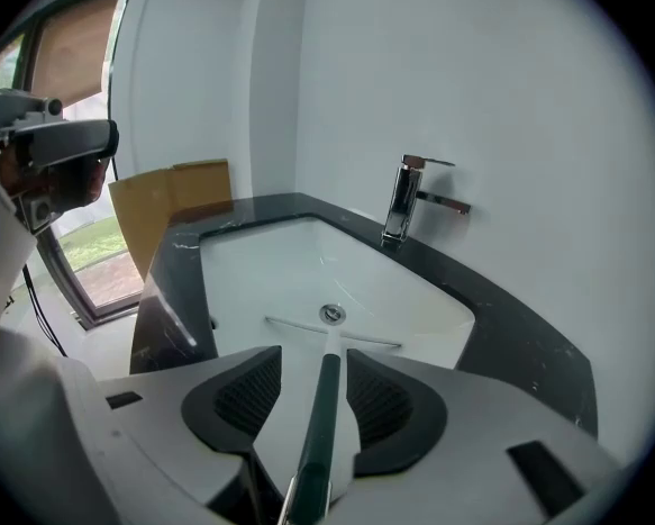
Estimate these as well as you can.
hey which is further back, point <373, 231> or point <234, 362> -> Point <373, 231>.
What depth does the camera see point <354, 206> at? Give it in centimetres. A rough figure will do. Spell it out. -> Forty-seven centimetres.
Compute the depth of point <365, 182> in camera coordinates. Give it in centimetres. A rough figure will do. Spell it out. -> Forty-two centimetres.
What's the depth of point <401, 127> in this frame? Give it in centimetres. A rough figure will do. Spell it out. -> Twenty-nine centimetres.
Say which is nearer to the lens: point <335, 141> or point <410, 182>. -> Point <410, 182>.
